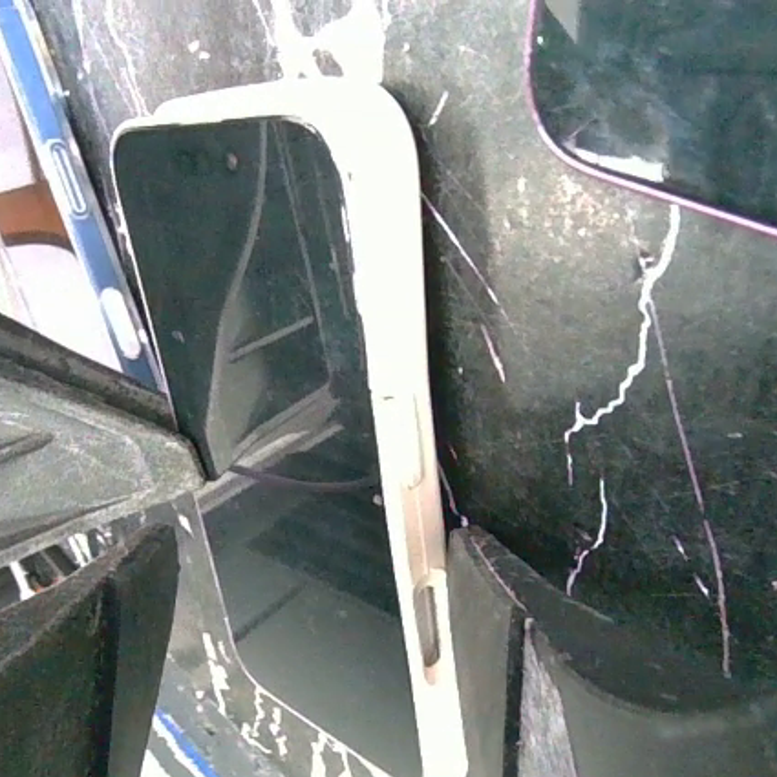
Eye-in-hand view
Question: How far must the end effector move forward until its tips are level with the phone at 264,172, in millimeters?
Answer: About 34 mm, forward only.

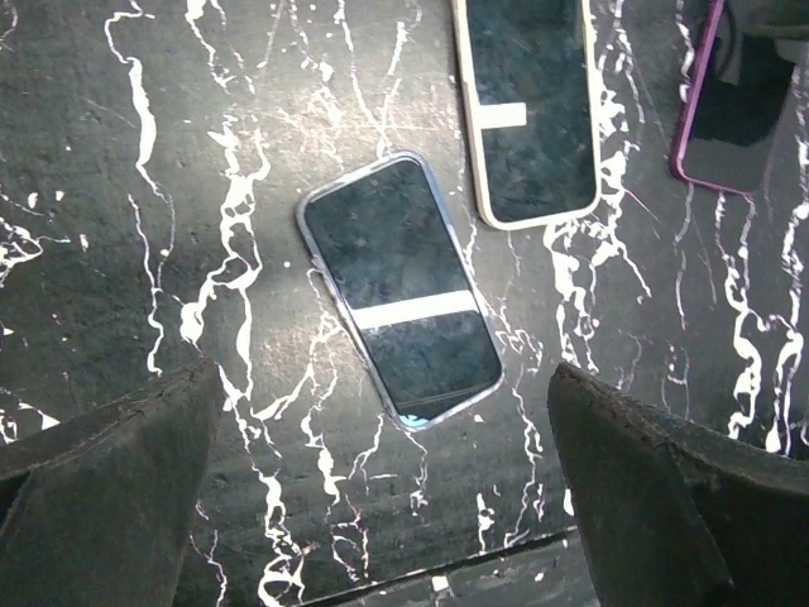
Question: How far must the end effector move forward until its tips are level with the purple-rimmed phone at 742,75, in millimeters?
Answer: About 248 mm, forward only.

